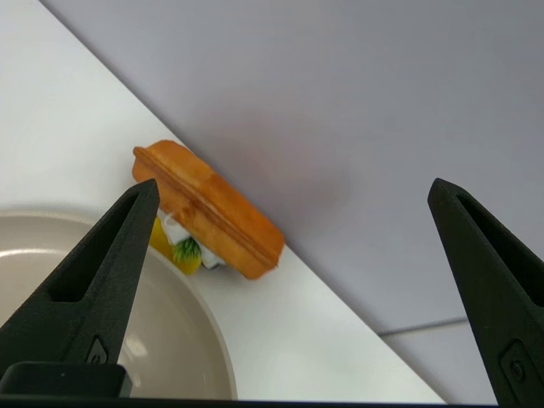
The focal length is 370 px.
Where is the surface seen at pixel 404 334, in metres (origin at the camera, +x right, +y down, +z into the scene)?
(0.103, 0.102, 0.287)

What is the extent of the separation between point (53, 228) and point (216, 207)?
0.316 ft

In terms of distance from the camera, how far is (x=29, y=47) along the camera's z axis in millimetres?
297

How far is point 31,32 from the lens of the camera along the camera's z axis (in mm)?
304

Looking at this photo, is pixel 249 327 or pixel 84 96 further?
pixel 84 96

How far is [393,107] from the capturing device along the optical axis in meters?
0.20

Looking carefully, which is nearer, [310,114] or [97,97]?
[310,114]

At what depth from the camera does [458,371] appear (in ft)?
0.92

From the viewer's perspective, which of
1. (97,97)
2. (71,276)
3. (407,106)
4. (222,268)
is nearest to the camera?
(71,276)

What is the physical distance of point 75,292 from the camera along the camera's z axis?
0.291ft

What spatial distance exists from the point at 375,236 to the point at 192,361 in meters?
0.14

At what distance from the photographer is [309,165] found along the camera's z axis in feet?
0.84

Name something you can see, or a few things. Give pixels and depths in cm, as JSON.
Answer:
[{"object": "bread", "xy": [212, 215], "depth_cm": 22.9}]

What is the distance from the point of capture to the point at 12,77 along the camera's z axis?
0.908ft

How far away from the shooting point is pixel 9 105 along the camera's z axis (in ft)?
0.87

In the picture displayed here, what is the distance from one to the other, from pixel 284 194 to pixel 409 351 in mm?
157

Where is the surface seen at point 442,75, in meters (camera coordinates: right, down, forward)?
(0.080, -0.061, 0.175)

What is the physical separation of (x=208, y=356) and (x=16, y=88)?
248 mm
